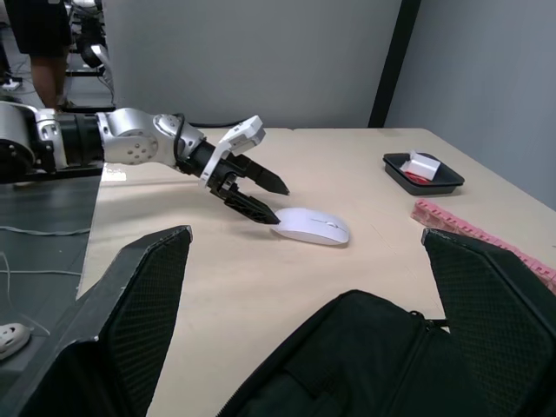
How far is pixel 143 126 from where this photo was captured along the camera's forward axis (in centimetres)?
41.8

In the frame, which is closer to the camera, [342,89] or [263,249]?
[263,249]

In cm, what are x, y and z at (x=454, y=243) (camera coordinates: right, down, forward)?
(4.6, 1.0, 8.7)

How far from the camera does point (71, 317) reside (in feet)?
0.196

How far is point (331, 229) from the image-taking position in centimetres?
46.8

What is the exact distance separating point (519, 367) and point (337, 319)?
0.874 ft

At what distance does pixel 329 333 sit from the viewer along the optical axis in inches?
11.93

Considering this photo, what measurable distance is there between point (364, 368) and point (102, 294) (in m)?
0.263

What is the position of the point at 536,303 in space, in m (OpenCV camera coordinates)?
(0.048, 0.018, 0.062)

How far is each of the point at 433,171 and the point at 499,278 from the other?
0.614 m

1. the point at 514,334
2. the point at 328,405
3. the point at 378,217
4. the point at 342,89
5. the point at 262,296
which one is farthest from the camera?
the point at 342,89

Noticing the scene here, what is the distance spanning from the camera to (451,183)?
0.606 meters

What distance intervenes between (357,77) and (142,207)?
0.651 metres

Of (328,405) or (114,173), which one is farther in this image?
(114,173)

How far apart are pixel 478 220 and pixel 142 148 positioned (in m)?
0.534

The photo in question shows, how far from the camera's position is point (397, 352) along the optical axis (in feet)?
0.961

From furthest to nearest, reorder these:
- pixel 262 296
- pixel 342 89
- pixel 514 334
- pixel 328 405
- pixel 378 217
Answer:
pixel 342 89 → pixel 378 217 → pixel 262 296 → pixel 328 405 → pixel 514 334

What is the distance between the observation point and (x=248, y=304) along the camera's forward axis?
0.360 metres

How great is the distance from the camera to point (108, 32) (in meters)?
0.652

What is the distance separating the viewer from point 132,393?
6.4cm

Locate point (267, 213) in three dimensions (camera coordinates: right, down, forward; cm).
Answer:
(-1.3, 0.9, 44.7)

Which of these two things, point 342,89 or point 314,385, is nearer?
point 314,385
